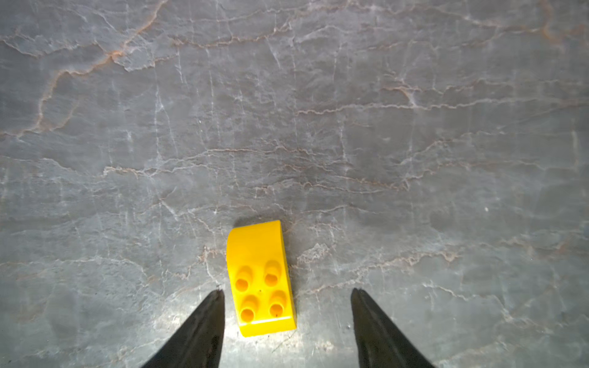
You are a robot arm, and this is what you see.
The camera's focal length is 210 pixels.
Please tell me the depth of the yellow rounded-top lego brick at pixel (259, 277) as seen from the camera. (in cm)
11.4 centimetres.
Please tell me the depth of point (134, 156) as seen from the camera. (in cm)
12.9 centimetres.
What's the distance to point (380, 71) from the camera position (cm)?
12.4 centimetres.
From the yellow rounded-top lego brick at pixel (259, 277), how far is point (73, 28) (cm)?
17.8 centimetres.
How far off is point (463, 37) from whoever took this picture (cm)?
12.2 centimetres.
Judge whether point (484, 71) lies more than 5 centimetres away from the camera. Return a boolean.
True
